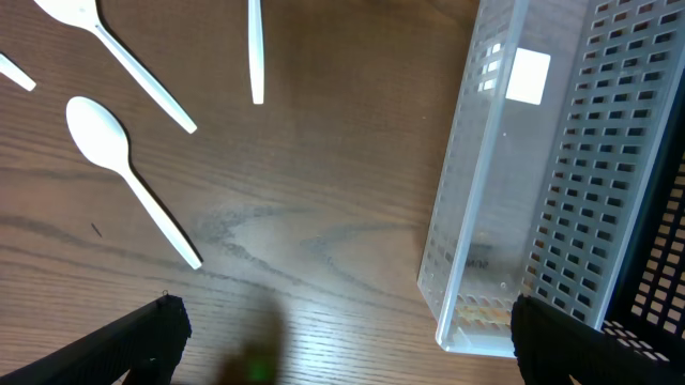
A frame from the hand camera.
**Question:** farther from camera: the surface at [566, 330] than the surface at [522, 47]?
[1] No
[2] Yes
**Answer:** [1] No

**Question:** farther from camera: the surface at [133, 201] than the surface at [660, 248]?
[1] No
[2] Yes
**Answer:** [1] No

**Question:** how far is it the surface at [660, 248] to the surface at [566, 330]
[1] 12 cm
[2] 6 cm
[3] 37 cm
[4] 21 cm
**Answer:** [3] 37 cm

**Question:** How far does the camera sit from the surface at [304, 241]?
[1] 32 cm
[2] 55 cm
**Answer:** [1] 32 cm

